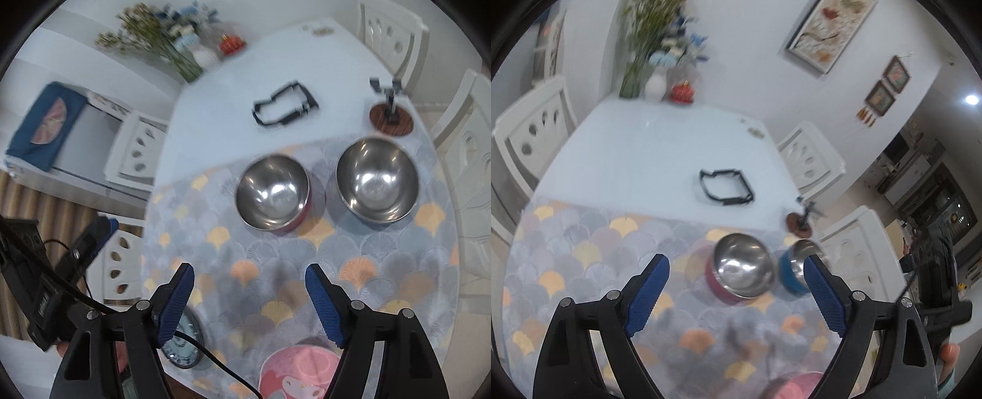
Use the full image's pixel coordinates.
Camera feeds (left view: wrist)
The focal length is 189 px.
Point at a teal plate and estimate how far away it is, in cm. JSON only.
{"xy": [184, 347], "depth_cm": 34.4}
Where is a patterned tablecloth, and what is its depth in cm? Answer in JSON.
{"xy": [383, 264], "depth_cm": 21.0}
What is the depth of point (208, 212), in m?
0.404
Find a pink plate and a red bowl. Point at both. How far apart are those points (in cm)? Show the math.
Pink plate: at (299, 373), depth ≈ 22.5 cm
Red bowl: at (273, 196), depth ≈ 32.2 cm
Offset in the image plane ≈ 29.7 cm
Depth offset = 32.2 - 22.5 = 9.7 cm
Distance = √(offset in the image plane² + depth offset²) = √(29.7² + 9.7²) = 31.2 cm
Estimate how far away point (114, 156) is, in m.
0.578
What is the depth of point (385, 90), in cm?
20.5
